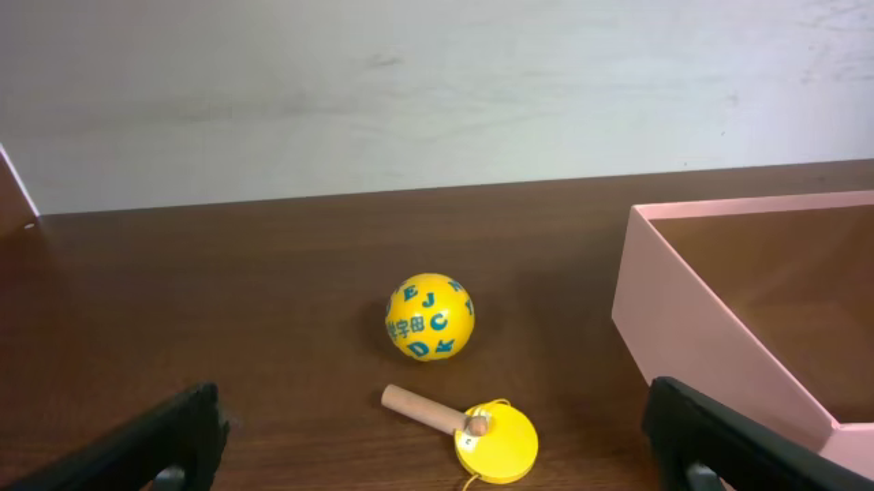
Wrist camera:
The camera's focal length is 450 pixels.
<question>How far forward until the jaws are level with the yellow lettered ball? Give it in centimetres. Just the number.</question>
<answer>19.5</answer>
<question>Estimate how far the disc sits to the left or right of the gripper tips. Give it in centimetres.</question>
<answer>right 3.4</answer>
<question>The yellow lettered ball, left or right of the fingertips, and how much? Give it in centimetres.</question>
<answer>left 0.7</answer>
